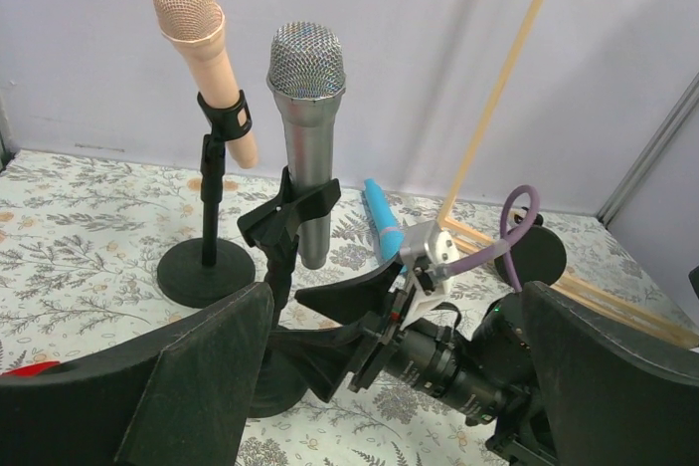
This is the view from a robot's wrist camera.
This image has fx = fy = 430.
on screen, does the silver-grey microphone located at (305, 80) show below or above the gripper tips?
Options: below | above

above

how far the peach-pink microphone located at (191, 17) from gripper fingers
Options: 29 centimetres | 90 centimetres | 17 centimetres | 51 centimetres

29 centimetres

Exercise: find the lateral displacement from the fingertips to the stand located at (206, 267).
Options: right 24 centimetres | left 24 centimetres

left 24 centimetres

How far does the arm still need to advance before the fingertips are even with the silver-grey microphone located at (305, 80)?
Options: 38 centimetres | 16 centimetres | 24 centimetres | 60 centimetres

16 centimetres

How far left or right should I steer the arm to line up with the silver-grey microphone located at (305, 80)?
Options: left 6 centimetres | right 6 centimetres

left 6 centimetres

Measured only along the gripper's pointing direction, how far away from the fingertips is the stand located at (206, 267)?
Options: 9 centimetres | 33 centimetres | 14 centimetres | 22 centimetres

22 centimetres

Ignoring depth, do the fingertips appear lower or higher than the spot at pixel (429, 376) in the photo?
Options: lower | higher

higher

